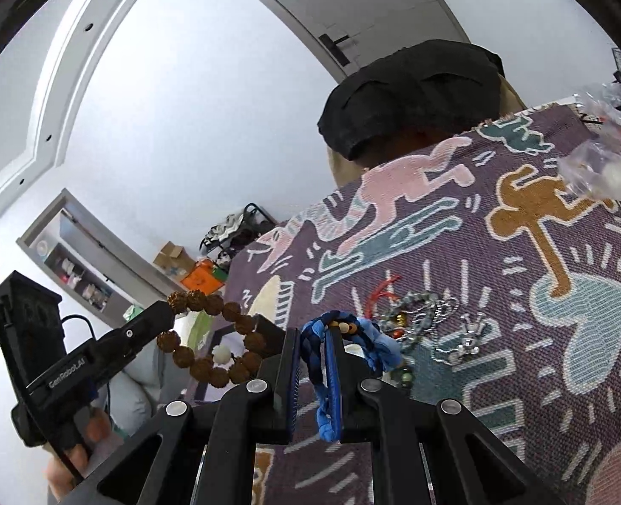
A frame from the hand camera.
Tell me the distance between the camera and the spot at pixel column 391, row 198. -> 39.6 centimeters.
Out of the spot at pixel column 416, row 144 and the spot at pixel column 339, row 191, which is closer in? -> The spot at pixel column 339, row 191.
the spot at pixel column 143, row 378 vs the spot at pixel column 120, row 272, which is further away -> The spot at pixel column 120, row 272.
Could you estimate how far the spot at pixel column 224, row 50 is from the camera? -> 120.0 centimeters.
Say the depth of the spot at pixel column 469, row 78. -> 37.8 centimeters.
Report the point-to-point distance between the spot at pixel column 143, row 378 and the spot at pixel column 469, row 78. -> 203.6 centimeters.
